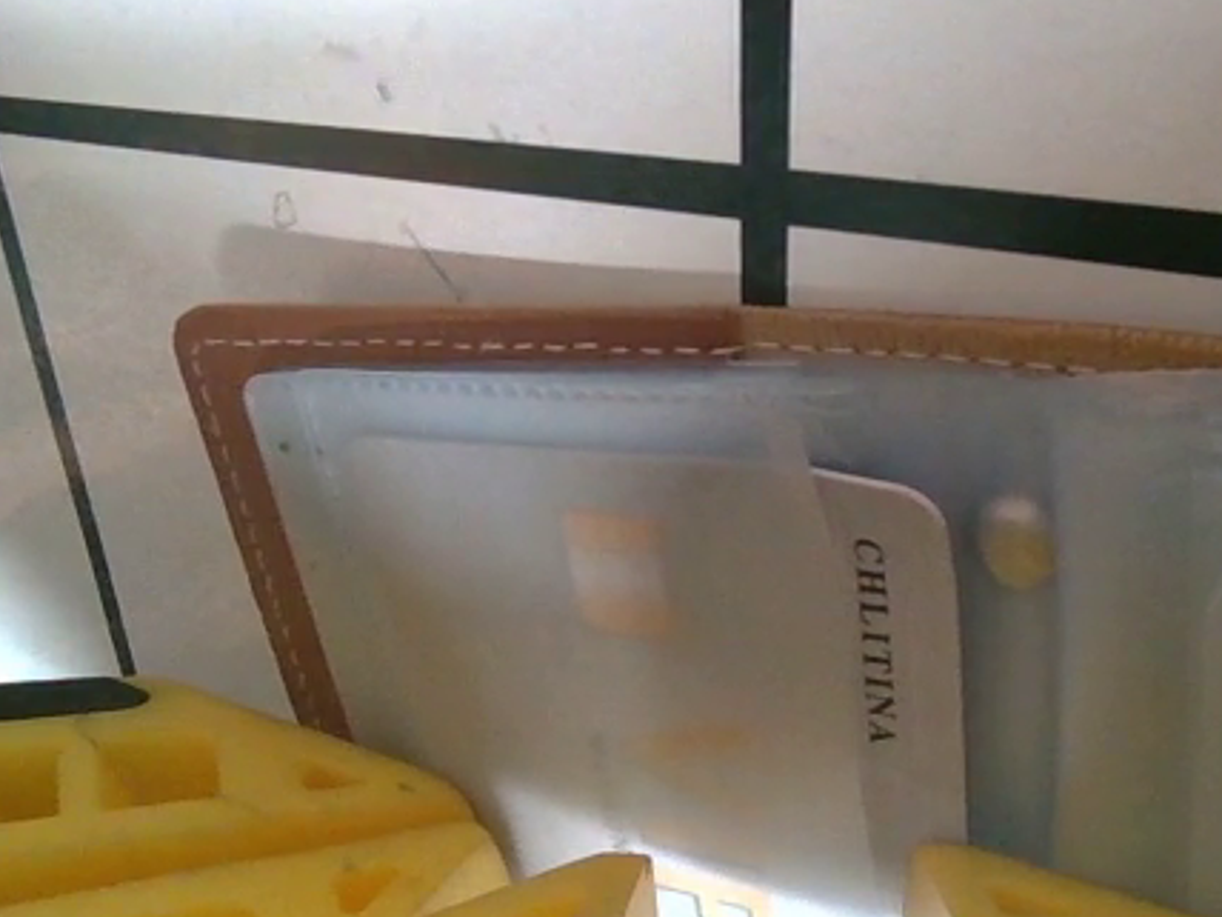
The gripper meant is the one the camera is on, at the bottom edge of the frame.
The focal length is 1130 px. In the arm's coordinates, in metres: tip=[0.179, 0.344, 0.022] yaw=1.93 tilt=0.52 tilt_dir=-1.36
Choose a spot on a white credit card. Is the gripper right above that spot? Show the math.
White credit card: pixel (906, 652)
Going straight down, the gripper lands at: (805, 883)
Error right in the image ≈ 0.009 m
Error up in the image ≈ 0.026 m
Image right, in the arm's axes = (cos(yaw), sin(yaw)) = (cos(1.93), sin(1.93)) = (-0.352, 0.936)
Image up, in the arm's axes = (-sin(yaw), cos(yaw)) = (-0.936, -0.352)
Move = error right × image right + error up × image up = 0.009 × (-0.352, 0.936) + 0.026 × (-0.936, -0.352) = (-0.028, -0.001) m
New position = tip + move = (0.179, 0.344) + (-0.028, -0.001) = (0.151, 0.343) m
Distance to move = √((-0.028)² + (-0.001)²) = 0.028 m
Lined up (within 0.02 m)? 0.028 ≥ 0.02, so no
